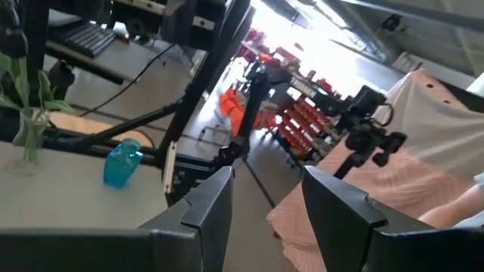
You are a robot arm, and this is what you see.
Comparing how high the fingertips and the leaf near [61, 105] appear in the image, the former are lower.
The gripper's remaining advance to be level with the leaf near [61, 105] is 305 mm.
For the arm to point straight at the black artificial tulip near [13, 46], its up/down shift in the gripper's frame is 60 mm up.
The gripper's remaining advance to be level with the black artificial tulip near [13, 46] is 271 mm.
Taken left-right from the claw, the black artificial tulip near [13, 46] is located 337 mm to the left.
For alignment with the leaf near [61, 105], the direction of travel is left.
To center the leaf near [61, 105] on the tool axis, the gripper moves 318 mm to the left and 32 mm down.
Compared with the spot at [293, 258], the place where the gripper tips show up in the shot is higher.
